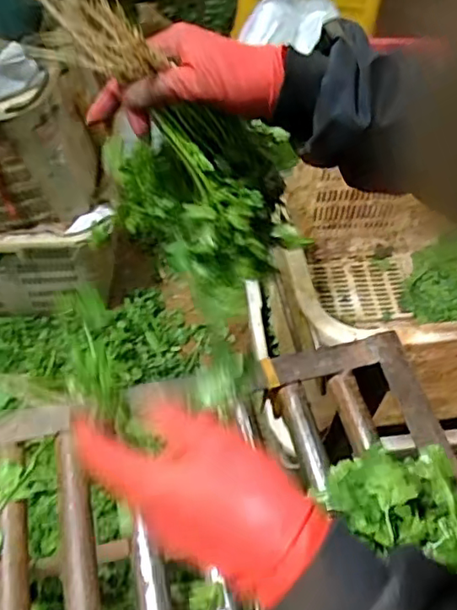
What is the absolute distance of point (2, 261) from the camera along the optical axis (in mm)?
1200

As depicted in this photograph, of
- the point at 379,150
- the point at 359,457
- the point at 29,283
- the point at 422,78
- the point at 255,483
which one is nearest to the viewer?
the point at 255,483

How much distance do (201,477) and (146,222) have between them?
0.862 ft

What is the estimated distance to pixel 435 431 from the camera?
0.48 meters

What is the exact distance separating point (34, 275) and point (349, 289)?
68.4cm

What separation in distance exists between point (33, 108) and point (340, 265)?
2.047 feet

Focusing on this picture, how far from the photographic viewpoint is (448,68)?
0.35 m

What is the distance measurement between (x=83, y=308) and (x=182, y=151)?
40.88 inches

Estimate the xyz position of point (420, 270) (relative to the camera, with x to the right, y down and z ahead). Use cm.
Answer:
(38.2, -6.9, 113.2)

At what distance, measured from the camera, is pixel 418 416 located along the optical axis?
0.49 meters

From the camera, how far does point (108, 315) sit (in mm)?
1385

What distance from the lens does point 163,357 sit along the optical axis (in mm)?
1374

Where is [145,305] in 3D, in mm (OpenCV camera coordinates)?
(-205, 1, 1440)

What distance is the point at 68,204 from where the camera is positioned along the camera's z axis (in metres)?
1.15

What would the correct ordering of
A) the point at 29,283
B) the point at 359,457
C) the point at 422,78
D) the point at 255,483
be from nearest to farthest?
the point at 255,483, the point at 422,78, the point at 359,457, the point at 29,283

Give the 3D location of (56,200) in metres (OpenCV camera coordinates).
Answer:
(-0.335, -0.205, 1.133)

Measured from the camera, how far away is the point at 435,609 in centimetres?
24.4

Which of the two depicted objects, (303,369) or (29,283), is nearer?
(303,369)

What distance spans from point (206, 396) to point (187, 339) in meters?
1.03

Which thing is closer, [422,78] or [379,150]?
[422,78]

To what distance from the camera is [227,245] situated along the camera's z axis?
0.45 meters

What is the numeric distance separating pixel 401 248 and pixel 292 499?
0.96 m

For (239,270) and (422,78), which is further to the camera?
(239,270)
